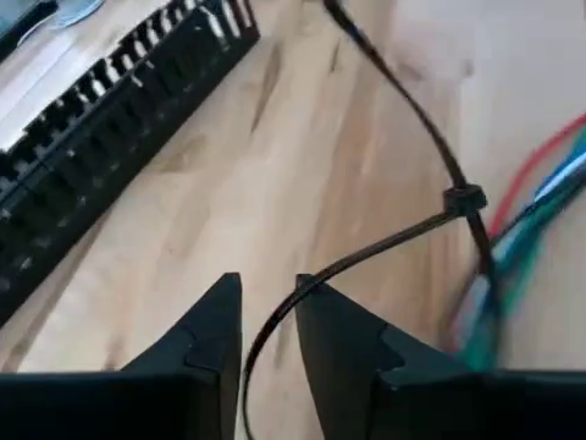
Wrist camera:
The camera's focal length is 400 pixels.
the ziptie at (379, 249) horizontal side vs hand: Right.
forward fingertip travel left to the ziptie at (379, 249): 1.5 in.
